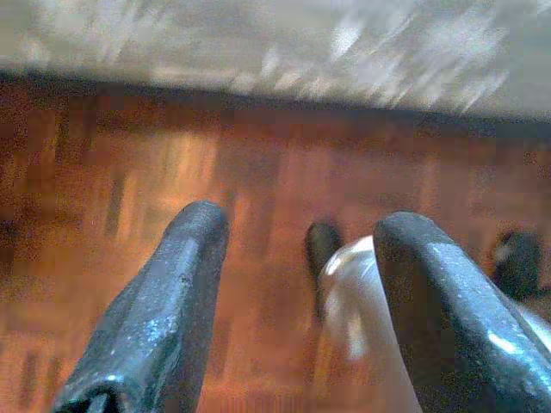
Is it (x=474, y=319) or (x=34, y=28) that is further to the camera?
(x=34, y=28)

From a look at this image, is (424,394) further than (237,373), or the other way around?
(237,373)

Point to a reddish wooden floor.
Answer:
(103, 172)

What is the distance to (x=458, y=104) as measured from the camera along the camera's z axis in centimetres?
52.4

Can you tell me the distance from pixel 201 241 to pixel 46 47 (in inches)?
19.54

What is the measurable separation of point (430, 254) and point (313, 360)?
67.0 centimetres

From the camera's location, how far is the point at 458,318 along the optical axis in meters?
0.06

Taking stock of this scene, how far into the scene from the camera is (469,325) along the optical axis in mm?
59

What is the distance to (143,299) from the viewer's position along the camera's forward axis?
0.06 m

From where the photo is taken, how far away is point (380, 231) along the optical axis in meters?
0.10

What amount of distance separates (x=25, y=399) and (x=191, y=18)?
2.589ft

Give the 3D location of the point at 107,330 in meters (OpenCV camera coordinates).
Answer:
(-0.028, 0.021, 0.057)

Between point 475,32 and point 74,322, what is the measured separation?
32.16 inches

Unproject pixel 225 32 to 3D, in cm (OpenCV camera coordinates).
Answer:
(-5.6, -19.7, 39.2)

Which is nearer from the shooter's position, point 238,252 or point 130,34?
point 130,34

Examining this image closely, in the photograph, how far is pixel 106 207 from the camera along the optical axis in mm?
701

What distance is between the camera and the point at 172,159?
2.279 feet

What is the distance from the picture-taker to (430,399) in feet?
0.23
